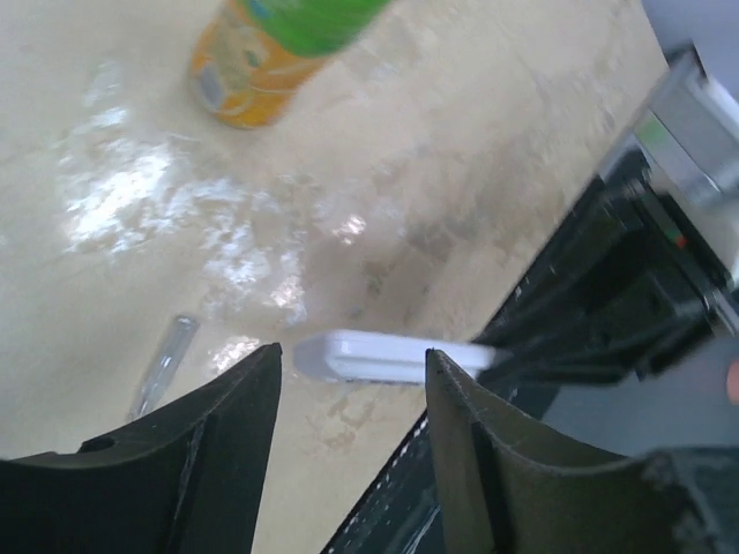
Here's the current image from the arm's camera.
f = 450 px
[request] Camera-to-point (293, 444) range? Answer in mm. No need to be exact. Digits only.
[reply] 323
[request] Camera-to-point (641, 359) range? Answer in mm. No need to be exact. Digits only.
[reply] 223
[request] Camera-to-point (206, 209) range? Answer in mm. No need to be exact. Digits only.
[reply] 292
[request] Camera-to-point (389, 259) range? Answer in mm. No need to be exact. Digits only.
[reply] 361
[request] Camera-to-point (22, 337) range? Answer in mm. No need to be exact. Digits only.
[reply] 245
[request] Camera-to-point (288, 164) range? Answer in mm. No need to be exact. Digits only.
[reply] 318
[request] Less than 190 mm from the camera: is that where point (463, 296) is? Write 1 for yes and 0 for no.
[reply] 0
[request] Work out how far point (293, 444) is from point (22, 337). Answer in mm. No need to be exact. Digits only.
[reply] 179
